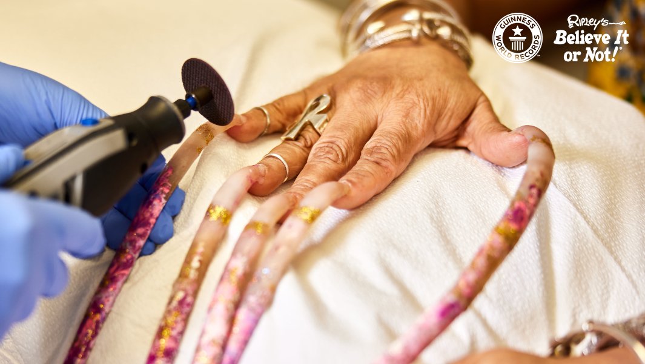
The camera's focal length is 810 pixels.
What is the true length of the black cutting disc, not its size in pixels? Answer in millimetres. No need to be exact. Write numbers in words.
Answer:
Thirty-four millimetres.
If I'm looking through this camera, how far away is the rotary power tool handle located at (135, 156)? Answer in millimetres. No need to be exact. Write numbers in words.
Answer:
Three hundred twenty-two millimetres.
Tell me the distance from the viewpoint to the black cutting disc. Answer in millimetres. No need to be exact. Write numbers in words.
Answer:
Three hundred sixty-two millimetres.
